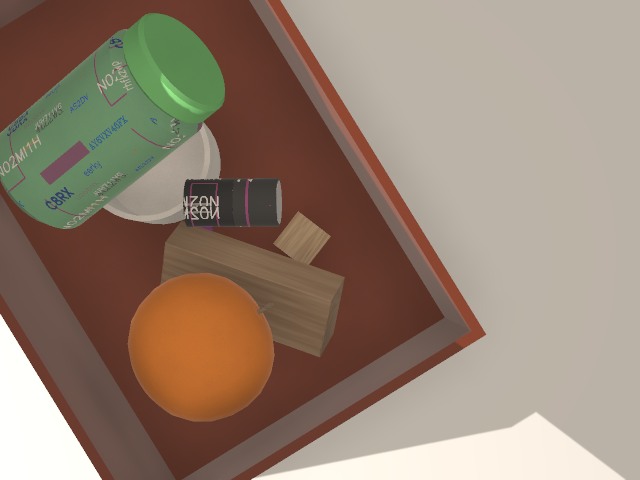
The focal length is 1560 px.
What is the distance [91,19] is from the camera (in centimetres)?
94.3

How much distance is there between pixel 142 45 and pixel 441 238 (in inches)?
10.46

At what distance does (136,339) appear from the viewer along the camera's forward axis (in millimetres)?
846

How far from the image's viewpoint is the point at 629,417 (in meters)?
0.944

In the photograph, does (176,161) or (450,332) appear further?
(176,161)

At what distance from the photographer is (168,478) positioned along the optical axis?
919 mm

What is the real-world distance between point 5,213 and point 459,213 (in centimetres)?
27.1

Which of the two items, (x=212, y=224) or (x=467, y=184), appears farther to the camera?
(x=467, y=184)

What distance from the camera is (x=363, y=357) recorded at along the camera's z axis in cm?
94.1

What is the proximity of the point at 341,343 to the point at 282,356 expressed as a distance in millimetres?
36

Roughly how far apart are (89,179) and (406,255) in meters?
0.233

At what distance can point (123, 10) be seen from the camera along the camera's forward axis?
943mm

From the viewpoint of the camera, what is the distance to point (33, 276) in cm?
88.7

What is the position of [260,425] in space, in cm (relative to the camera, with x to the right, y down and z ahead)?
(-3.6, 11.2, 94.1)

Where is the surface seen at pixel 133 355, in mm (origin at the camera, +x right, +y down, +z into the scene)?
(-101, 63, 849)

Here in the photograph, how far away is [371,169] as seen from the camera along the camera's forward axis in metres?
0.779
